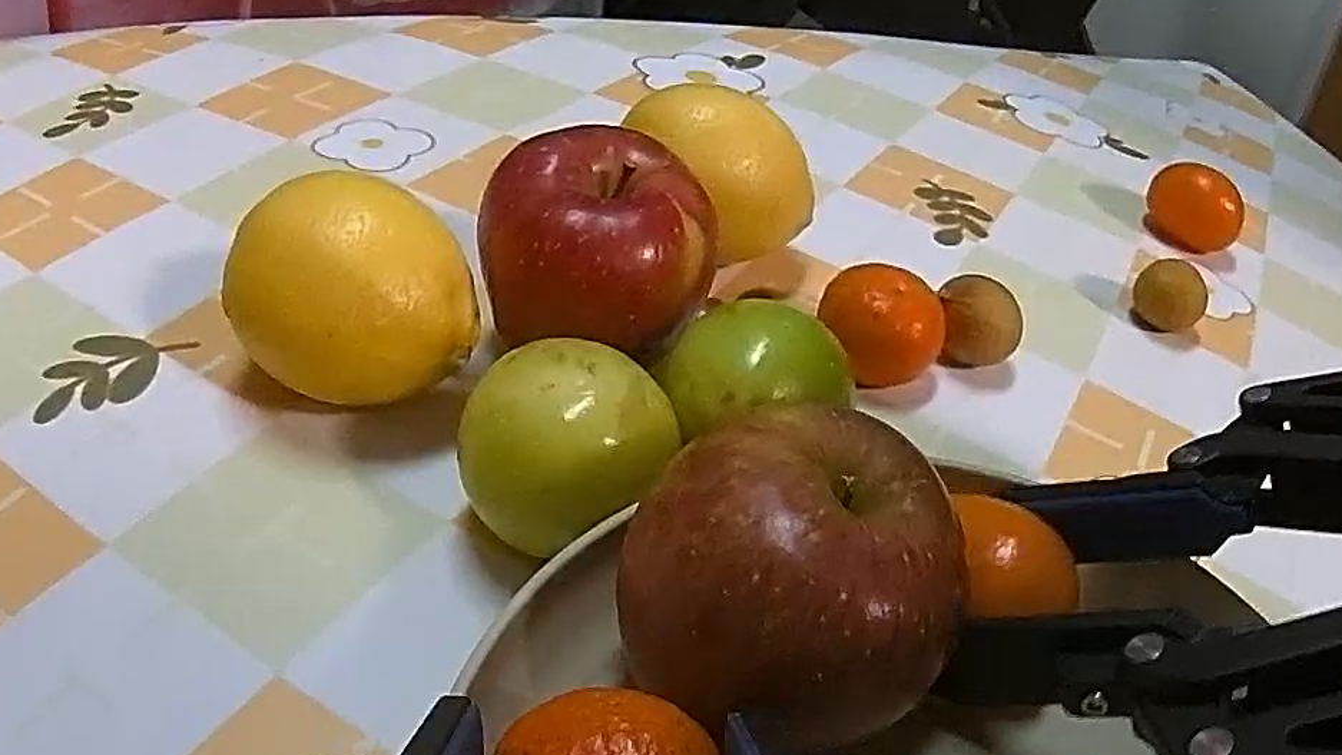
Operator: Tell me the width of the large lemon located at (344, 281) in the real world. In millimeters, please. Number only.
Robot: 55
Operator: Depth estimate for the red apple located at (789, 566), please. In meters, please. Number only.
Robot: 0.166
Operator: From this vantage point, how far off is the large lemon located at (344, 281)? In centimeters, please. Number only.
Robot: 23.4
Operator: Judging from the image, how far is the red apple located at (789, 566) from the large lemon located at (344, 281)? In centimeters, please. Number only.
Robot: 12.4
